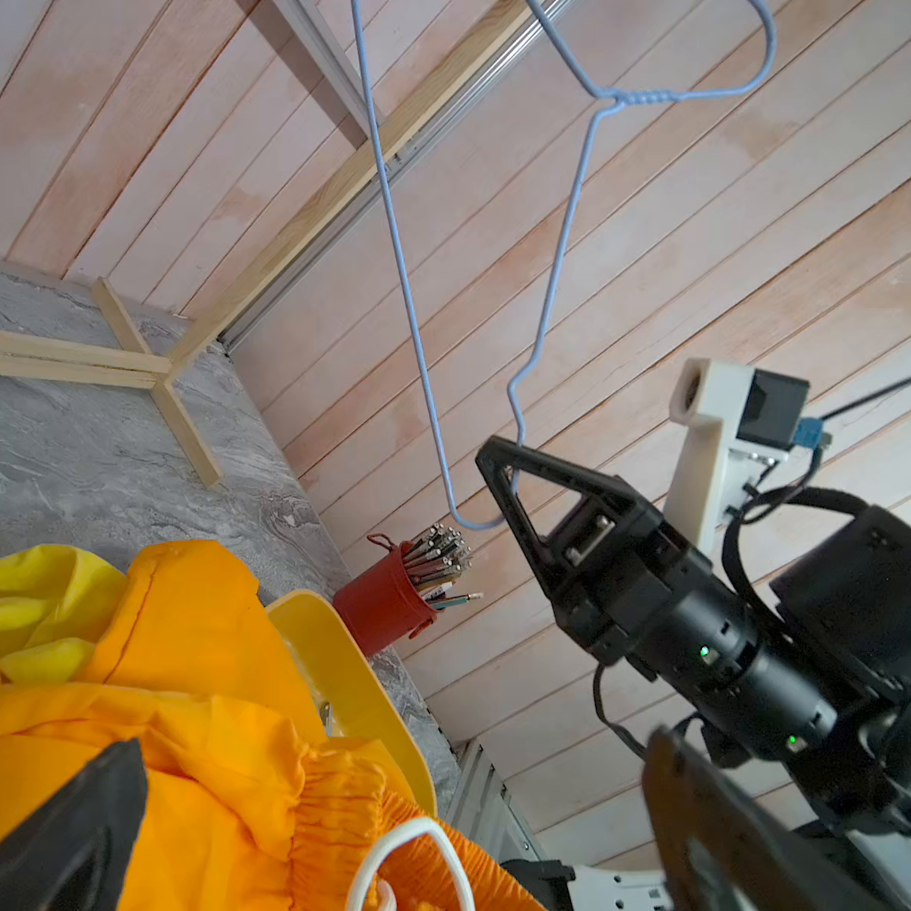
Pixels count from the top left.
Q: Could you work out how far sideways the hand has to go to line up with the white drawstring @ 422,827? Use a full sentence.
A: Relative to the jaws, the side-to-side position of the white drawstring @ 422,827 is 1.2 cm to the right.
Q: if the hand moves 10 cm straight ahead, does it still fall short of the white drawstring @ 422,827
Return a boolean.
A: false
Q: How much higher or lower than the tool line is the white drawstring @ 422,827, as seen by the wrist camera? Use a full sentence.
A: In gripper coordinates, the vertical delta from the gripper's pointing axis to the white drawstring @ 422,827 is 11.8 cm down.
